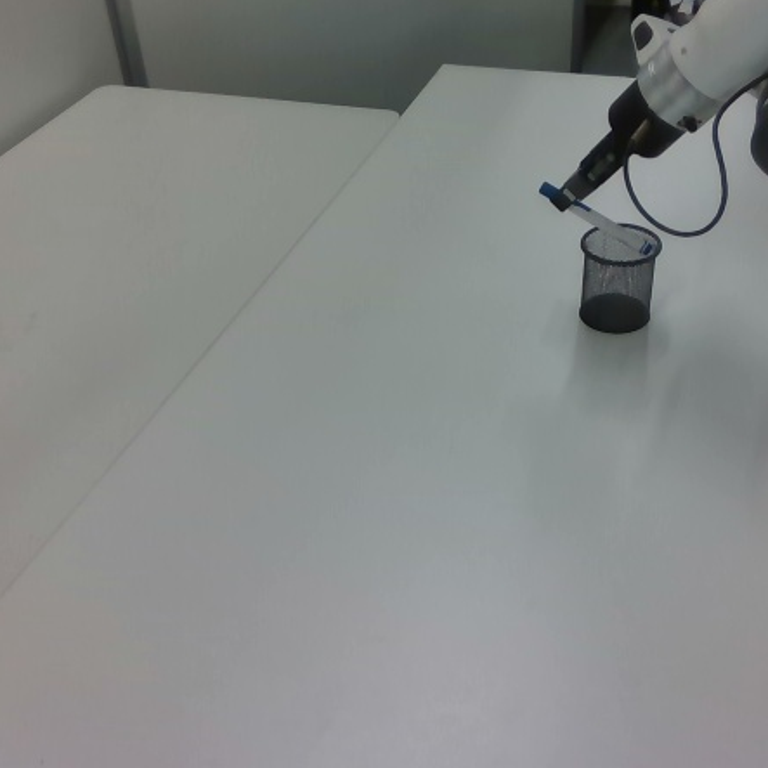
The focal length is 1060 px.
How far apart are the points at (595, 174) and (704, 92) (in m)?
0.140
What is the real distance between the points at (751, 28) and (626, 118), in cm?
15.9
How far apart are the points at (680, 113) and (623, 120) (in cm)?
6.4
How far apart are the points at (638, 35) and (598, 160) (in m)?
0.130
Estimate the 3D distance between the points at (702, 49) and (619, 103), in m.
0.115
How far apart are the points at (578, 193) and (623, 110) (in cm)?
10.8
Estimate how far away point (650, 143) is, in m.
1.078
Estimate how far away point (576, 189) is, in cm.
115.0
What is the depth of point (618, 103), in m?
1.091
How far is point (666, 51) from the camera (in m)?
1.024
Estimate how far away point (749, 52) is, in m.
0.967
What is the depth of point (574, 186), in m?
1.149
